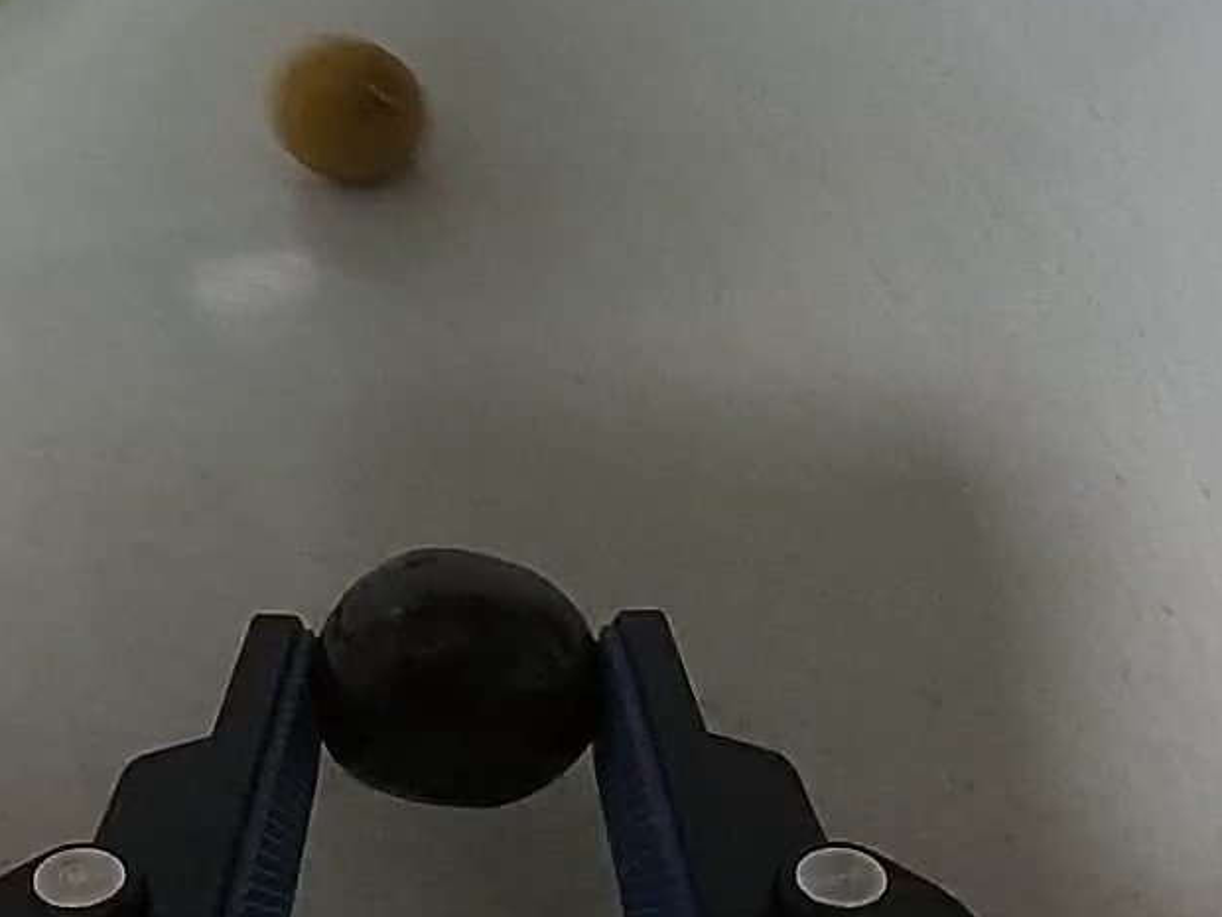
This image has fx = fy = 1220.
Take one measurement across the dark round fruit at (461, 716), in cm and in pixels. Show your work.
Actual size: about 2.5 cm
Edge pixels: (461, 549), (461, 809)
Size in pixels = 809 - 549 = 260 px
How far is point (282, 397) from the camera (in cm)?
18.8
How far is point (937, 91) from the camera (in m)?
0.23
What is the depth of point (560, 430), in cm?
17.9
